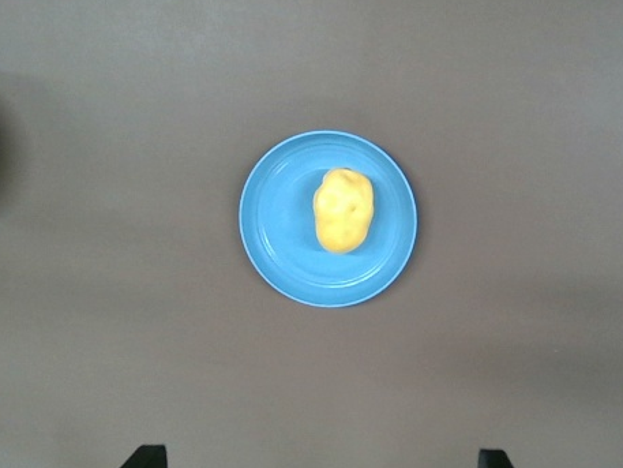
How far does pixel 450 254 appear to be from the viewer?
60.0 centimetres

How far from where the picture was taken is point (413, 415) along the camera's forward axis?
2.127 feet

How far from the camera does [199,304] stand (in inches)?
26.04

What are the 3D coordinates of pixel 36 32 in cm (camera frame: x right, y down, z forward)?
(-30.1, -22.1, 62.3)

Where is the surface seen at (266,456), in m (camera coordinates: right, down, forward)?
(-0.060, 0.297, 0.693)

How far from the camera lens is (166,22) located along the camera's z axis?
59.8 cm

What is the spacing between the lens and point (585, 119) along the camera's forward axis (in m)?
0.548

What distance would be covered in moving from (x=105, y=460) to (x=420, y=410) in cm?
43.8

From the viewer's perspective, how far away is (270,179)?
1.983 feet

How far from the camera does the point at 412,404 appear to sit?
64.6 cm

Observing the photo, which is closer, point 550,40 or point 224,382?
point 550,40

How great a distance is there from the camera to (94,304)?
26.89 inches

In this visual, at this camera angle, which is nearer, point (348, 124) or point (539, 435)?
point (348, 124)

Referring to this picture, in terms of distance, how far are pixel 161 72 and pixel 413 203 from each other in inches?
12.34

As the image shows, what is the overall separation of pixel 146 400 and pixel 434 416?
376 mm

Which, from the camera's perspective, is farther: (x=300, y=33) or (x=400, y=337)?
(x=400, y=337)

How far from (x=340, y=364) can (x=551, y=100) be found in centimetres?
39.0

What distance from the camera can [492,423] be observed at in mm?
635

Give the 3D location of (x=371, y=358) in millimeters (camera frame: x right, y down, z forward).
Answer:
(74, 154, 641)

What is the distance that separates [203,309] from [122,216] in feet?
0.480

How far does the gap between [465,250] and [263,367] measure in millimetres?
290
